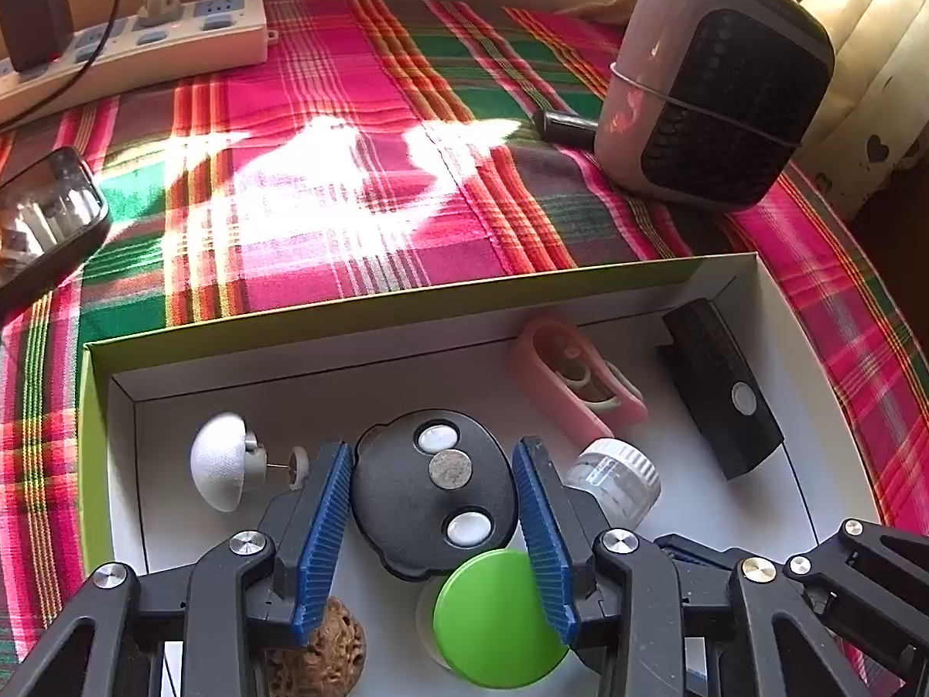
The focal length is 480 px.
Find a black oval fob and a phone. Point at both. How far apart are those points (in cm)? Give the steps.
Black oval fob: at (432, 479), depth: about 11.2 cm
Phone: at (42, 223), depth: about 14.3 cm
Gap across the image: about 17.8 cm
Depth gap = 14.3 - 11.2 = 3.1 cm
Total distance = sqrt(gap across the image^2 + depth gap^2) = sqrt(17.8^2 + 3.1^2) = 18.1 cm
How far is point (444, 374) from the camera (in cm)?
15.1
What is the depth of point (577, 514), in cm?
8.7
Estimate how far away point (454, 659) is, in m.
0.08
